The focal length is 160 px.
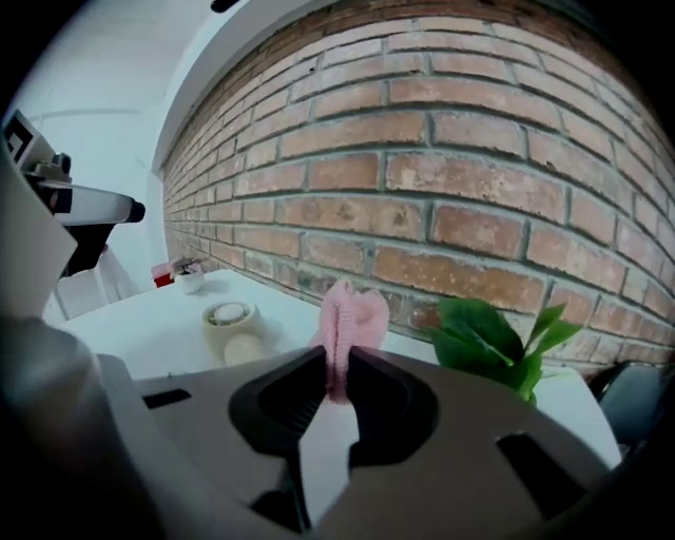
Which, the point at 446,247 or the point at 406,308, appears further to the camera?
the point at 406,308

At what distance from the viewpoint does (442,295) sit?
17.2 centimetres

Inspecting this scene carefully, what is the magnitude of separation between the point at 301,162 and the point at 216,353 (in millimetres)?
291

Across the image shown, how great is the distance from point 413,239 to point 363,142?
5.55 inches

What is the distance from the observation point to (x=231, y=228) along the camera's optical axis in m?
0.360

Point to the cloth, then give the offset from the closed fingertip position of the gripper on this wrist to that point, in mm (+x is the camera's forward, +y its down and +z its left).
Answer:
(348, 314), offset (-4, -21, -14)

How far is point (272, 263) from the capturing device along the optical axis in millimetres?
304

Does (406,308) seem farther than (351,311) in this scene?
Yes

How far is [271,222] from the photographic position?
281 mm

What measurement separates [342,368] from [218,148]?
23.74 inches

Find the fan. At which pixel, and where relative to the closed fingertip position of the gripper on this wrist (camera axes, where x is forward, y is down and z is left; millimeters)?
(229, 314), offset (49, 1, 115)

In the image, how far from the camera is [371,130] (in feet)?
0.543

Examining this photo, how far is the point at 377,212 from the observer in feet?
0.622

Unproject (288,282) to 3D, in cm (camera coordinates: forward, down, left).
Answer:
(29.3, 2.9, 9.4)

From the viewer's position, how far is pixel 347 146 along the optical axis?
0.185m

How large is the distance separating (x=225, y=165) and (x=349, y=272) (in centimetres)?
44.0

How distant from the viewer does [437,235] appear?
16.2cm

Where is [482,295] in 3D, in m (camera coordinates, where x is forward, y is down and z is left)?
(0.148, 0.034, -0.170)

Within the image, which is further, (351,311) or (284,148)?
(284,148)
